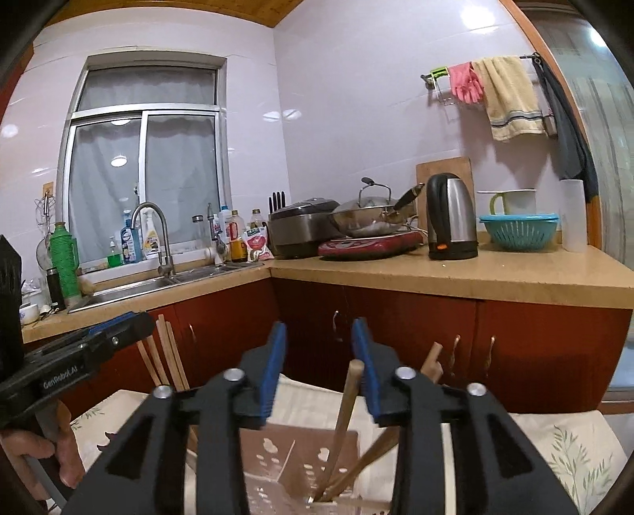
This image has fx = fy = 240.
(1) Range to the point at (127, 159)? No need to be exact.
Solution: About 1013 millimeters.
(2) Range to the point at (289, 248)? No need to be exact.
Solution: About 1002 millimeters.
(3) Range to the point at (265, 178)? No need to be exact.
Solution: About 1505 millimeters.
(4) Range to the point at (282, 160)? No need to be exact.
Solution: About 1592 millimeters.
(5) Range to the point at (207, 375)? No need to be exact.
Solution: About 720 millimeters.
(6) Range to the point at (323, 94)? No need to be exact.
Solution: About 1225 millimeters.
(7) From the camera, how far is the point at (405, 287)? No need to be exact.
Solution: About 493 millimeters.
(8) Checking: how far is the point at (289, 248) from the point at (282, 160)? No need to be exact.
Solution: About 908 millimeters.
